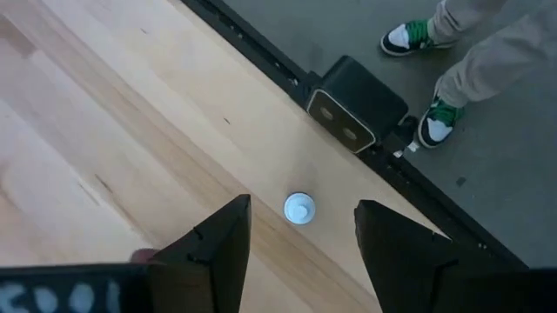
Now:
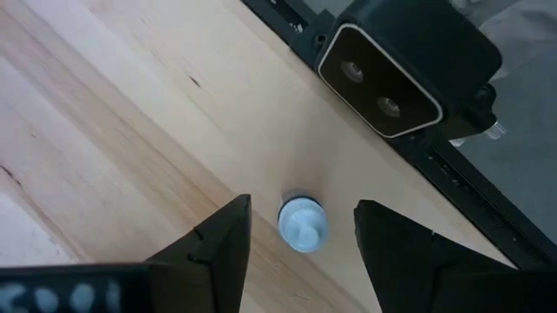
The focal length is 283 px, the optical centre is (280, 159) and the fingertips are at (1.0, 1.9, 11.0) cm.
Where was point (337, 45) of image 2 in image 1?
[315, 100]
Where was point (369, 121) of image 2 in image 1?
[342, 142]
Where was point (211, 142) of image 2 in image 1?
[238, 159]
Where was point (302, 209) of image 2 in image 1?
[296, 198]
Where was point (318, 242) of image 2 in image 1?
[306, 215]
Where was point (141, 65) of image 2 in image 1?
[192, 112]
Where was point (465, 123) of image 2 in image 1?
[398, 141]
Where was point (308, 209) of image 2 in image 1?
[301, 197]
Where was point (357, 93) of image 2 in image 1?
[331, 125]
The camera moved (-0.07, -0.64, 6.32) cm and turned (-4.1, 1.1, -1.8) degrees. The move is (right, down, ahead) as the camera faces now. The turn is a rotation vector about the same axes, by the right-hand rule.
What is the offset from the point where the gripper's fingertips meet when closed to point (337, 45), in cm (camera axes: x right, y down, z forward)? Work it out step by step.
In image 1: (315, 100)
Lens distortion: small
Corrected for the turn = (315, 100) rotated by (4.1, -1.1, 1.8) degrees = (312, 80)
Shift in y = 80 - 45 = 35 px
Pixels from centre = 80 - 159 = -79 px
Depth = (focal length × move down - pixels from centre × move ahead) / shift = (283 × (-0.64) - (-79) × 6.32) / 35 = (-181.12 - (-499.28)) / 35 = 318.16 / 35 = 9.1 cm
Right of the camera = (x - centre x) × depth / focal length = (337 - 280) × 9.1 / 283 = 1.8 cm
Down from the camera = (y - centre y) × depth / focal length = (45 - 159) × 9.1 / 283 = -3.7 cm
From the fingertips = (right, down, depth) - fingertips = (1.8, -3.7, 9.1) - (1.0, 1.9, 11.0) = (0.8, -5.6, -1.9) cm
Between the fingers? no
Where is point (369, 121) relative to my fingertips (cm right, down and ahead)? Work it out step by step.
In image 1: (342, 142)
Lens distortion: small
Corrected for the turn = (342, 142) rotated by (4.1, -1.1, 1.8) degrees = (338, 124)
Shift in x = 338 - 369 = -31 px
Pixels from centre = 338 - 280 = 58 px
Depth = (focal length × move right - pixels from centre × move ahead) / shift = (283 × (-0.07) - 58 × 6.32) / (-31) = (-19.81 - 366.56) / (-31) = -386.37 / (-31) = 12.5 cm
Right of the camera = (x - centre x) × depth / focal length = (369 - 280) × 12.5 / 283 = 3.9 cm
Down from the camera = (y - centre y) × depth / focal length = (121 - 159) × 12.5 / 283 = -1.7 cm
From the fingertips = (right, down, depth) - fingertips = (3.9, -1.7, 12.5) - (1.0, 1.9, 11.0) = (2.9, -3.6, 1.5) cm
Between the fingers? no
